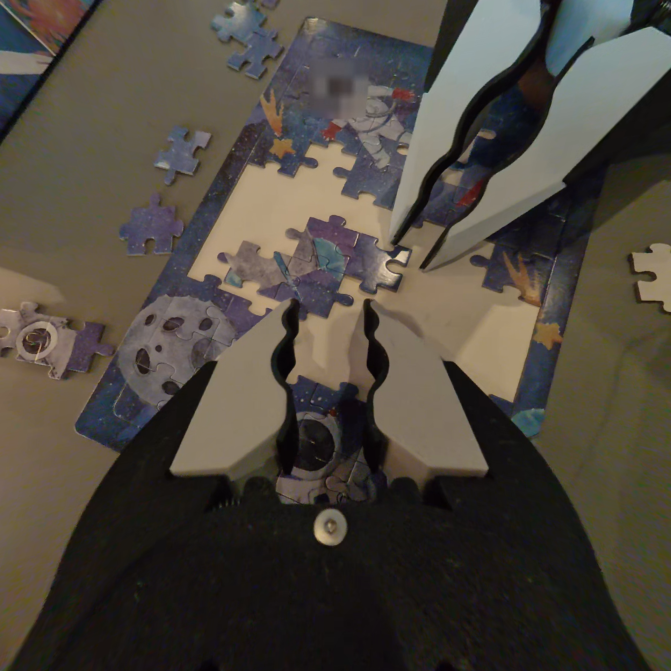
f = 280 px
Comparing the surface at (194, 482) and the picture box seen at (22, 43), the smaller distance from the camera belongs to the surface at (194, 482).
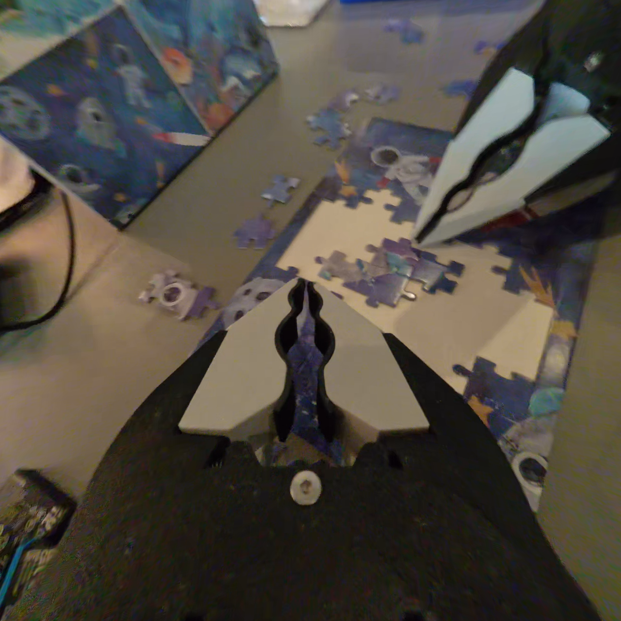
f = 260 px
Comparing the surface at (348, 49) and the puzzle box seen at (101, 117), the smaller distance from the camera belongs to the puzzle box seen at (101, 117).
